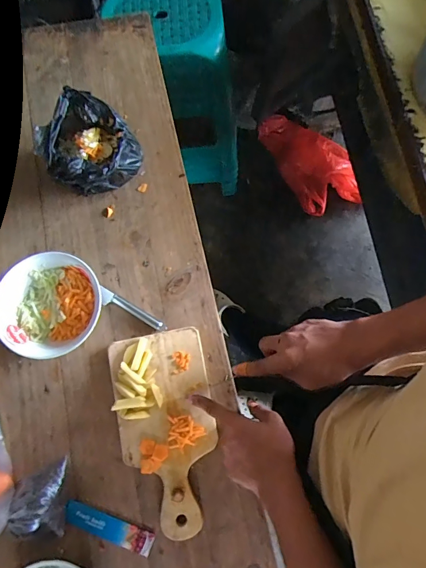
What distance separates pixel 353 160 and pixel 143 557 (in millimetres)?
1227

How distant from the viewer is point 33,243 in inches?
25.66

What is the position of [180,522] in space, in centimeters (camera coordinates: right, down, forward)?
(-4.5, 33.4, 52.2)

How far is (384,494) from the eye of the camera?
0.269m

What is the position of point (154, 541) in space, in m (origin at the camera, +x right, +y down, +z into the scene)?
(-0.083, 0.364, 0.527)

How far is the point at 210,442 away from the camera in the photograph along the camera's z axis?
1.804ft

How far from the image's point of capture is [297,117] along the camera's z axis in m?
1.561

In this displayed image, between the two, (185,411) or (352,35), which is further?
(352,35)

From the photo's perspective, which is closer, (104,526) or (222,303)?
(104,526)

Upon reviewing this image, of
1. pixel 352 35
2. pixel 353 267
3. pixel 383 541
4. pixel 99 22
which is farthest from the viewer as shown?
pixel 353 267

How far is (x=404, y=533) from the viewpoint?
0.768 feet

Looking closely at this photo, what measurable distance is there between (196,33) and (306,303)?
3.016 feet

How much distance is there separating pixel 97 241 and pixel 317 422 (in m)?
0.453

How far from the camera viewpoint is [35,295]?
0.592 meters

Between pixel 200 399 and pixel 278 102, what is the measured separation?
1.239 metres

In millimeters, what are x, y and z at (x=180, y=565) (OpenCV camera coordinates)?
(-46, 397, 527)

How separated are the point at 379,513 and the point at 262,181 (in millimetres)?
1353

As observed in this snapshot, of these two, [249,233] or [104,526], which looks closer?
[104,526]

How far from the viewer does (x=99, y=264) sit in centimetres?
63.3

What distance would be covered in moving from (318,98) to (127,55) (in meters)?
0.912

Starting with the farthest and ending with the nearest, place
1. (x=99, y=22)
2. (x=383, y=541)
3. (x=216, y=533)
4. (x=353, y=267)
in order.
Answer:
(x=353, y=267) → (x=99, y=22) → (x=216, y=533) → (x=383, y=541)

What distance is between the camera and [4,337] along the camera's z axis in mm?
542

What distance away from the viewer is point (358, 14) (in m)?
0.808
